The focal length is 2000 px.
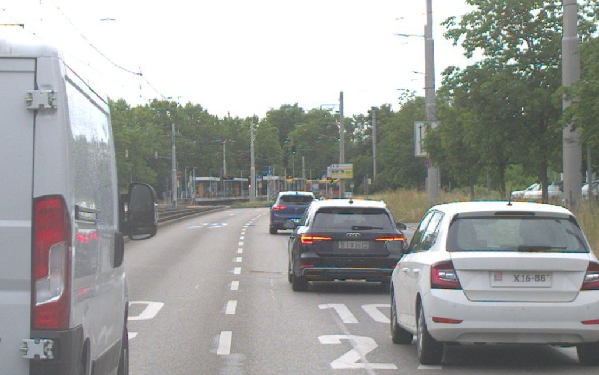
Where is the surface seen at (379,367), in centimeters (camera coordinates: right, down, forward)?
(68, 153, 1708)

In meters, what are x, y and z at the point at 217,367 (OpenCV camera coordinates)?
(-0.69, 1.51, 16.82)

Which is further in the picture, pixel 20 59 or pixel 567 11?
pixel 567 11

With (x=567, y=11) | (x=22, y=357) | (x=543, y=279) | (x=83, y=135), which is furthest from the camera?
(x=567, y=11)

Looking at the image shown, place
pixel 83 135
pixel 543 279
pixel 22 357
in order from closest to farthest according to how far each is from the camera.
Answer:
pixel 22 357 < pixel 83 135 < pixel 543 279

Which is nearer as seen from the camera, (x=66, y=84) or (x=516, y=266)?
(x=66, y=84)

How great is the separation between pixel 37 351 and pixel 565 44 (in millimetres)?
47212

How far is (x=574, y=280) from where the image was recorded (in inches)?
656

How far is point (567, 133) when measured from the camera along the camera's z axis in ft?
178

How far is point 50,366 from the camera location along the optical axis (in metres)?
8.12

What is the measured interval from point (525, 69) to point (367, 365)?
38646 millimetres

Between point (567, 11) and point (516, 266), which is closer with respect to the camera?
point (516, 266)

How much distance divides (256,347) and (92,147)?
367 inches

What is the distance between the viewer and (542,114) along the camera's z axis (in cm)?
5463

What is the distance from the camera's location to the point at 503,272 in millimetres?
16712

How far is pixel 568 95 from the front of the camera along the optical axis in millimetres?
54593

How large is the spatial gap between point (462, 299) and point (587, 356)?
45.8 inches

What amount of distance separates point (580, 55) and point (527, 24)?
3673 mm

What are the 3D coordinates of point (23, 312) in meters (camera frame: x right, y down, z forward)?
(-1.14, 0.52, 8.21)

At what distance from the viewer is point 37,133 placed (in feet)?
26.9

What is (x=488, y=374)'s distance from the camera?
16547 mm

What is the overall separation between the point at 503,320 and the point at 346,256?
12908 mm

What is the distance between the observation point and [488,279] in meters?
16.7
